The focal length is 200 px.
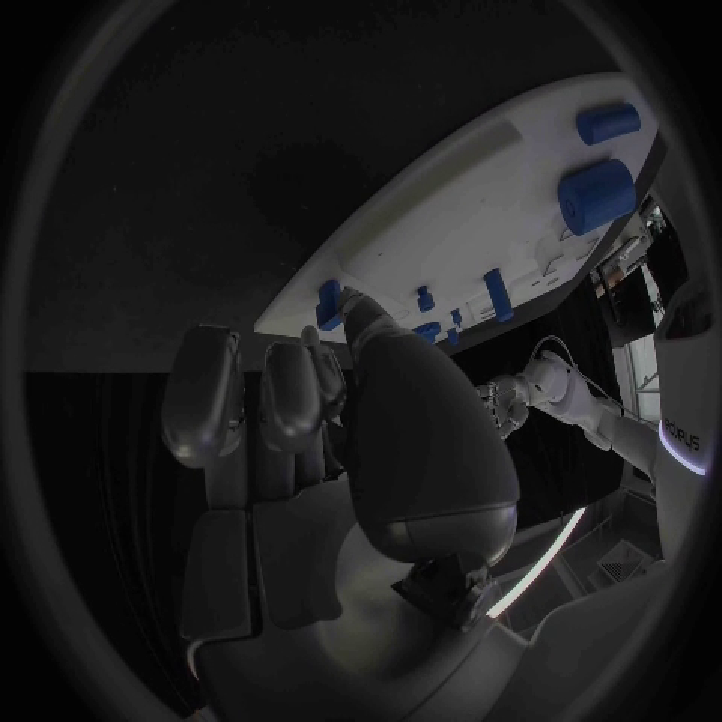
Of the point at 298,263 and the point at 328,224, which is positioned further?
the point at 298,263

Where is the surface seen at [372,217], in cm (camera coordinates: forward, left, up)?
(9.7, -0.9, 6.1)

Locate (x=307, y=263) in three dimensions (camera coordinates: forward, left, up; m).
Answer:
(0.125, 0.032, 0.051)

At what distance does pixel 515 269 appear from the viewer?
18.7 centimetres

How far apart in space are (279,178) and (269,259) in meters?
0.050

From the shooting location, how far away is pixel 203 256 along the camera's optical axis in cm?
9.3

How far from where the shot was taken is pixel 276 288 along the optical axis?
0.144m

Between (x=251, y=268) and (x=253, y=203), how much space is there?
4.4 centimetres

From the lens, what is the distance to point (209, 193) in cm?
6.5

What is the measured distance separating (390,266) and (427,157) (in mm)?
57

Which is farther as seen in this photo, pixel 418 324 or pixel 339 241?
pixel 418 324

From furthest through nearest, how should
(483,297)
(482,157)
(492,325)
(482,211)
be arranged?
(492,325) → (483,297) → (482,211) → (482,157)

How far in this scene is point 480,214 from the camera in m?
0.090

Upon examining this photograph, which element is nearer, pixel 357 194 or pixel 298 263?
pixel 357 194

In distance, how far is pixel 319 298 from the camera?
0.148 m

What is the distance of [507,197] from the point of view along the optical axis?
0.258 ft

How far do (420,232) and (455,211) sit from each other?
0.021 metres

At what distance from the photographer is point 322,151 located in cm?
6.9

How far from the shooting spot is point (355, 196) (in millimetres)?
94

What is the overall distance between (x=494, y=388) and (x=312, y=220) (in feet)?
1.455

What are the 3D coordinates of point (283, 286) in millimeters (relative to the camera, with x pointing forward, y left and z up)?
(145, 55, 45)

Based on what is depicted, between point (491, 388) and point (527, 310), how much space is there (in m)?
0.215

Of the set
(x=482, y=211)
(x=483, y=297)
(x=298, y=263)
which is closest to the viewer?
(x=482, y=211)
